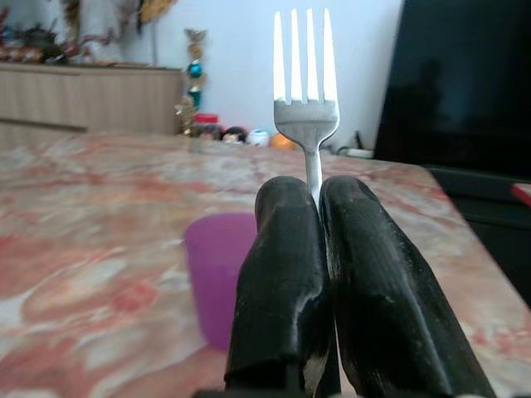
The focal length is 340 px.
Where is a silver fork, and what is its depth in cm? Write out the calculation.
Pixel: (310, 122)
Opposite edges: (273, 109), (337, 108)
Span in the image = √((337 − 273)² + (109 − 108)²) = 64 px
True span ≈ 2.3 cm
Distance = focal length × true span / span in the image = 340 × 2.3 / 64 = 12.2 cm
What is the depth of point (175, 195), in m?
0.53
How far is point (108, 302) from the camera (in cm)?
28.6
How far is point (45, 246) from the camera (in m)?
0.36
